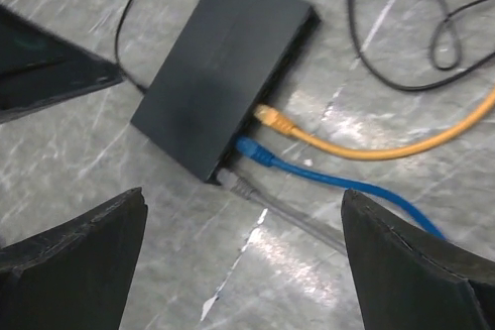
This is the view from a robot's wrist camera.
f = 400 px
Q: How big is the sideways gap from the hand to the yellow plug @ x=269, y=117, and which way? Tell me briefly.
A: Approximately 15 mm right.
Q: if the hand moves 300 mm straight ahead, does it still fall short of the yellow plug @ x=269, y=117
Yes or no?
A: no
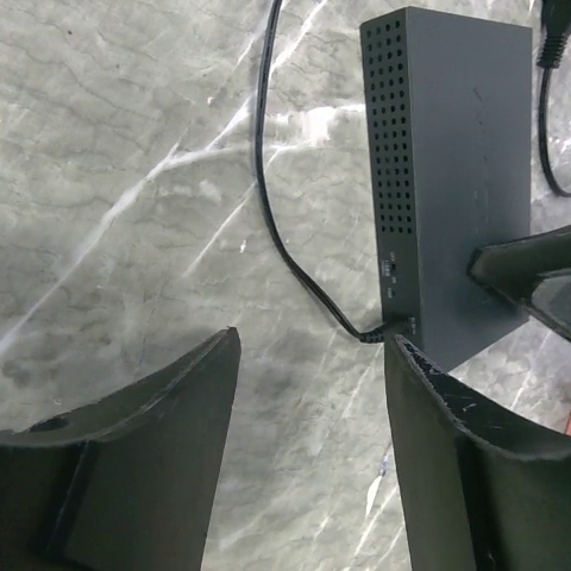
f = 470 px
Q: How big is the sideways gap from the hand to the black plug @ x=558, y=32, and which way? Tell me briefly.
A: Approximately 143 mm right.
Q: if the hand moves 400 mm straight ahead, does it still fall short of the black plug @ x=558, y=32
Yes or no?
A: no
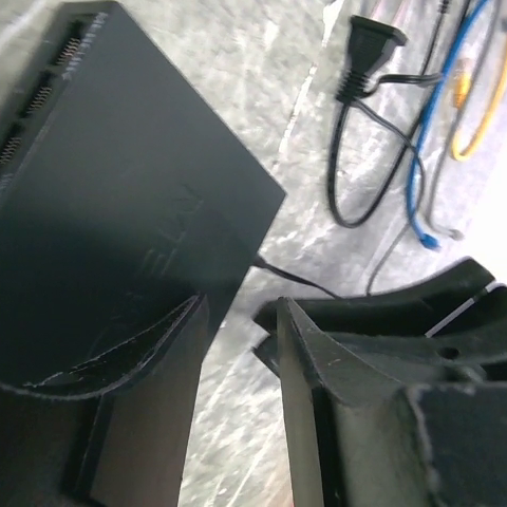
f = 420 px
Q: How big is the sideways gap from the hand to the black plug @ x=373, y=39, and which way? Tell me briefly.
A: Approximately 65 mm right.
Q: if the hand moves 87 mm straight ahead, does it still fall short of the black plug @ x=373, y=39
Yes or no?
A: yes
